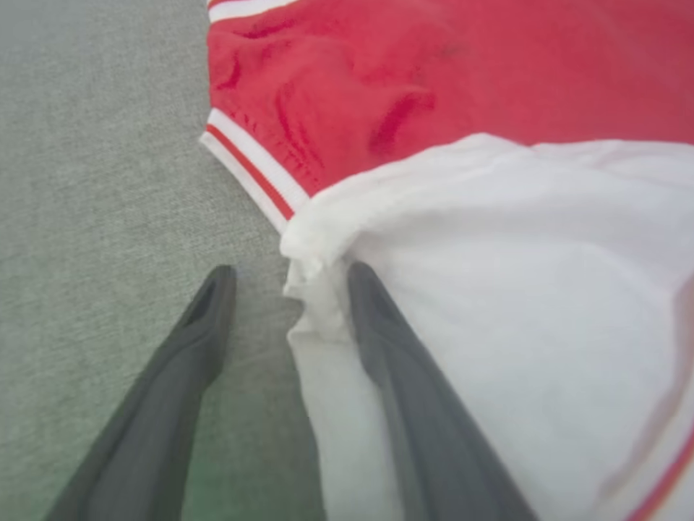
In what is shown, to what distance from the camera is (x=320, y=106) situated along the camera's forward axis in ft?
0.39

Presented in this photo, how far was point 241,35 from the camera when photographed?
13.5 centimetres

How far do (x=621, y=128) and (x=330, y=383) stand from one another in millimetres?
141

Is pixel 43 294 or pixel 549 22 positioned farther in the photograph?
pixel 549 22

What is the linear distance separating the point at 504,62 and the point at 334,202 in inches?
4.06

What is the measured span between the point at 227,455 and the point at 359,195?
0.265 feet

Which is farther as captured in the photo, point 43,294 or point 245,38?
point 245,38

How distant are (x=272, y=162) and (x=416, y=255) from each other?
5.5cm

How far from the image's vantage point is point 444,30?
0.15 m

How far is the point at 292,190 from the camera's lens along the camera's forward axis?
0.370ft

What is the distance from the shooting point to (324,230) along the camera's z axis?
0.335ft

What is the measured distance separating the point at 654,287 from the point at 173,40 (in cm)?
20.9

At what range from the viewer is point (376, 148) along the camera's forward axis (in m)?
0.12

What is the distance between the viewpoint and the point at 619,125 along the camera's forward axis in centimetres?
13.8

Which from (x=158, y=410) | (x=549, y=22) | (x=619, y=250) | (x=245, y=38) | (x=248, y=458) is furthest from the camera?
(x=549, y=22)

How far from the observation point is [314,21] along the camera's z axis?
14.2cm

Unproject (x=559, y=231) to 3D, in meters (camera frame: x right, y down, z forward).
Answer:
(0.064, -0.009, 0.113)

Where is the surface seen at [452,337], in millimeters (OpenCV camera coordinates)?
(29, 22, 103)

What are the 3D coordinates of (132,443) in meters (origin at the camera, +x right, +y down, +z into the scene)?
(-0.036, 0.031, 0.056)

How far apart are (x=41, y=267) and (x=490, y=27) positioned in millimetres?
202

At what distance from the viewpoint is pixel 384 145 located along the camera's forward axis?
122mm

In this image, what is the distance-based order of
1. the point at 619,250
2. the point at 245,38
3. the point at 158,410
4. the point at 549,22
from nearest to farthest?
the point at 158,410
the point at 619,250
the point at 245,38
the point at 549,22

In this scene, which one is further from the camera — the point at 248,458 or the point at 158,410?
the point at 248,458
